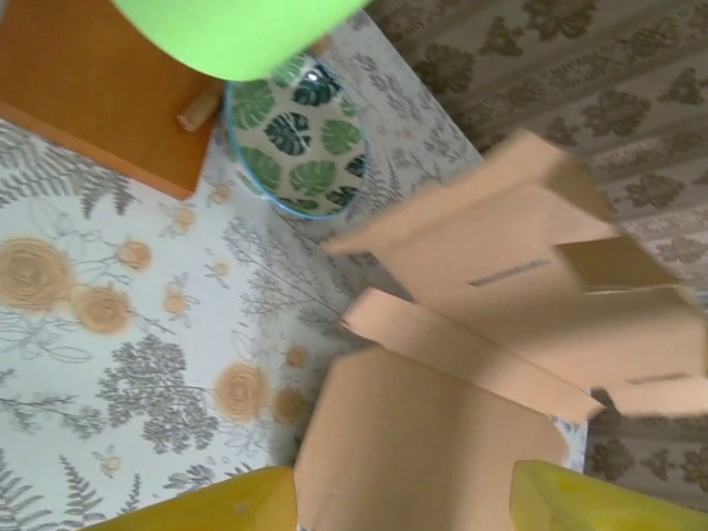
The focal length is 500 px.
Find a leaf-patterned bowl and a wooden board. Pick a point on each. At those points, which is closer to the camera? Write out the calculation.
Leaf-patterned bowl: pixel (296, 140), depth ≈ 39.8 cm
Wooden board: pixel (92, 83), depth ≈ 28.4 cm
Depths: 28.4 < 39.8
Closer: wooden board
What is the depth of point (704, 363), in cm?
33.0
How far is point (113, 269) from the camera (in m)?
0.300
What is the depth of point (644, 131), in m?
0.561
